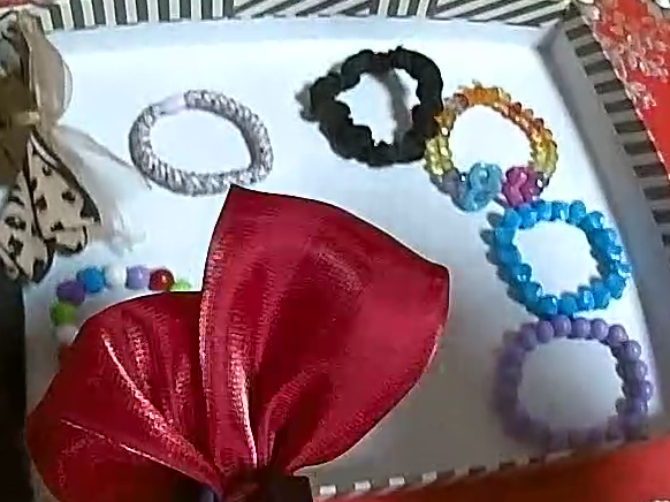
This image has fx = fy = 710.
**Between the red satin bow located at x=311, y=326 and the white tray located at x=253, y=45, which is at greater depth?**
white tray

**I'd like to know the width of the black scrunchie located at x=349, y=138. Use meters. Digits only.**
0.061

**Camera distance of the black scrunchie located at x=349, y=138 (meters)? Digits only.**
0.304

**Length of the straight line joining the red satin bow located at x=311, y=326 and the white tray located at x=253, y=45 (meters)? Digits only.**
0.248

